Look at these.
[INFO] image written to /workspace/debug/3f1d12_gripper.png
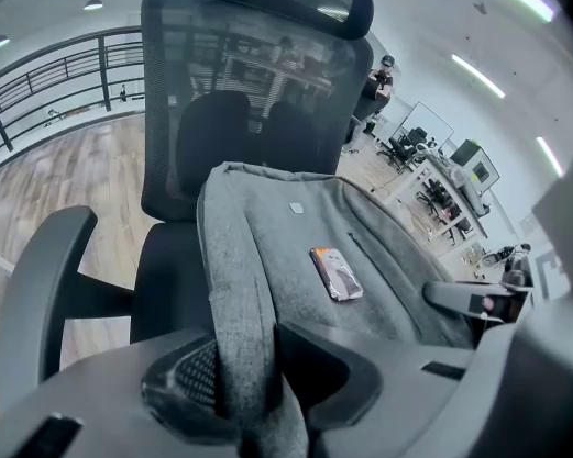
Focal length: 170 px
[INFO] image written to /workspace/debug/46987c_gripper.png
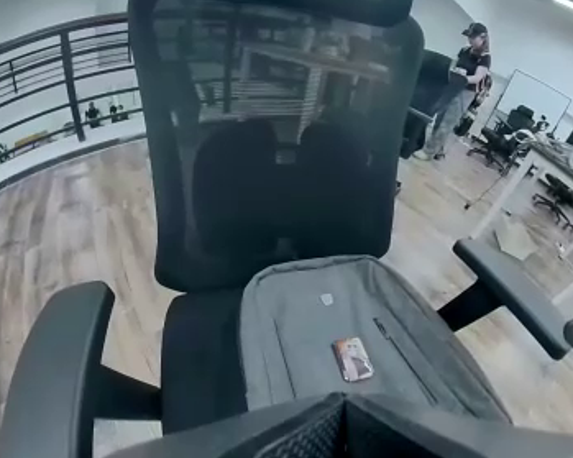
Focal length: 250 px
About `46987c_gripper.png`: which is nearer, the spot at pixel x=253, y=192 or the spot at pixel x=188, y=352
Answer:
The spot at pixel x=188, y=352.
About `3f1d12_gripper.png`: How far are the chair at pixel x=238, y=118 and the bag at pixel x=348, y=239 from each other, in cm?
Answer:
28.9 centimetres.
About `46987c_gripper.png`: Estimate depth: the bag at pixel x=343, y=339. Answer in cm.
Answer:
33.5 centimetres.
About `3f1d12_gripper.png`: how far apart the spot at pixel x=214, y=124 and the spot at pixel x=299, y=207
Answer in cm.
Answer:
21.9 centimetres.
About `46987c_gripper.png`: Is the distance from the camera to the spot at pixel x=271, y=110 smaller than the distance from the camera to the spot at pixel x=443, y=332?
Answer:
No.
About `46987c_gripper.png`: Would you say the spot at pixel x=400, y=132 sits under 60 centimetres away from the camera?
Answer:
Yes.
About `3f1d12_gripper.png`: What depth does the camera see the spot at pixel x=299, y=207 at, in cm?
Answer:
24.8 centimetres.
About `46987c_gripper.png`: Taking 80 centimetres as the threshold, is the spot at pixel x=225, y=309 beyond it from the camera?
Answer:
No.
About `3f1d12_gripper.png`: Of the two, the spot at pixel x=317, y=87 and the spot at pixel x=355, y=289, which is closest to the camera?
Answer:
The spot at pixel x=355, y=289.
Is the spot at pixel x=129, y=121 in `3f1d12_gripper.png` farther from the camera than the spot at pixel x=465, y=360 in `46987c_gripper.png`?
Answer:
Yes.
